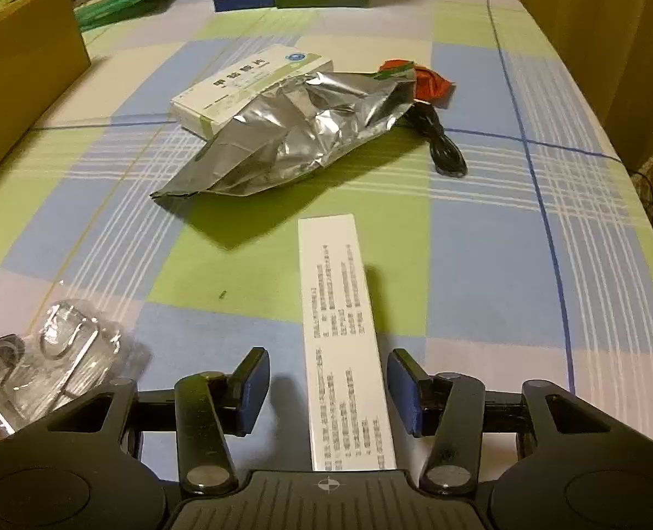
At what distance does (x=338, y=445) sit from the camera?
0.362 feet

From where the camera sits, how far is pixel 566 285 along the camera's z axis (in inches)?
7.87

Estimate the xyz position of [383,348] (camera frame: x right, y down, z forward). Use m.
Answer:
(0.026, 0.039, 0.187)

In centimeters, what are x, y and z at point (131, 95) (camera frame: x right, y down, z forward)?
(-19.9, -17.3, 36.0)

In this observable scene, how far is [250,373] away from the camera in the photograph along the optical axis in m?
0.11

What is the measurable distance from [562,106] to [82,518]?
1.322 feet

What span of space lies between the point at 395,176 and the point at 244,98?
0.13 metres

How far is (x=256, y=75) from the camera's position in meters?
0.31

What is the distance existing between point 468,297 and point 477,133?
0.15 m

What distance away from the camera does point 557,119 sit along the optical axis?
294mm

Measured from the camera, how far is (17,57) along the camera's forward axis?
0.978 ft

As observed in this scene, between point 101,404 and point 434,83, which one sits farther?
point 434,83

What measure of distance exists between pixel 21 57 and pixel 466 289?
47.2 centimetres

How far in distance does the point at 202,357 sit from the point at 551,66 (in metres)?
0.43

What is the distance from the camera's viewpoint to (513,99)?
1.031 ft

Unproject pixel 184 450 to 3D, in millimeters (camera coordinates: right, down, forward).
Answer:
(-25, 33, 65)

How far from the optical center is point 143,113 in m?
0.33

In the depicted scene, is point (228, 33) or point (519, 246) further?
point (228, 33)

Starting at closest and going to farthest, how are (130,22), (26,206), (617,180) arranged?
(617,180)
(26,206)
(130,22)

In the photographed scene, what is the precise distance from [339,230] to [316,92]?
0.14 meters

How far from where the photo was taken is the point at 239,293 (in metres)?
0.21

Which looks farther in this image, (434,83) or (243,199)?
(434,83)

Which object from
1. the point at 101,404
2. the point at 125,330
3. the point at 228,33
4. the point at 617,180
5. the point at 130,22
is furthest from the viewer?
the point at 130,22
